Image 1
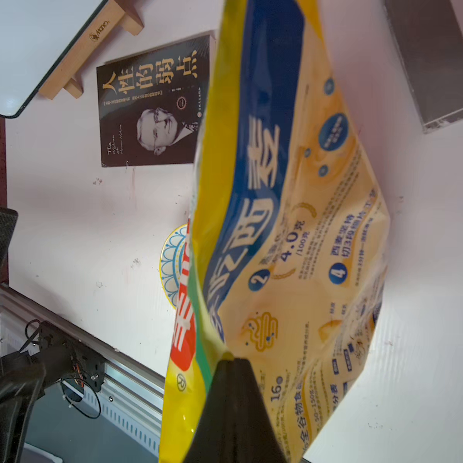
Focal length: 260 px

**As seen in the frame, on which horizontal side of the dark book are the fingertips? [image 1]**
right

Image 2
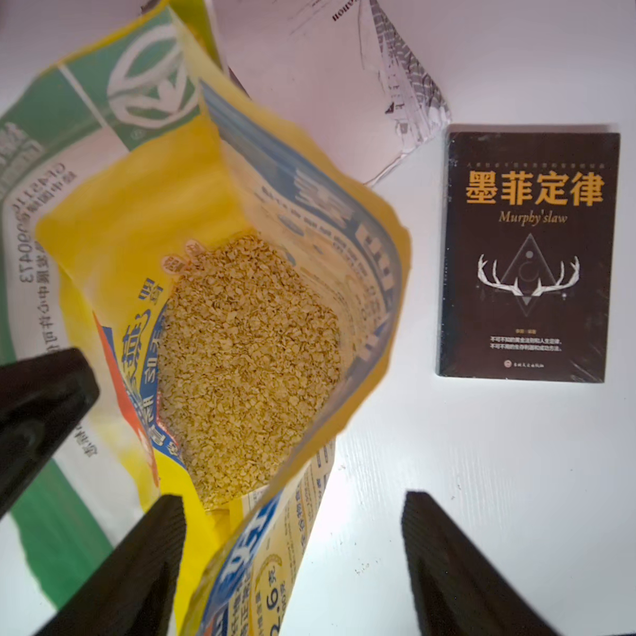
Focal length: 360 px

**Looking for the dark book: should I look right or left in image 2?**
right

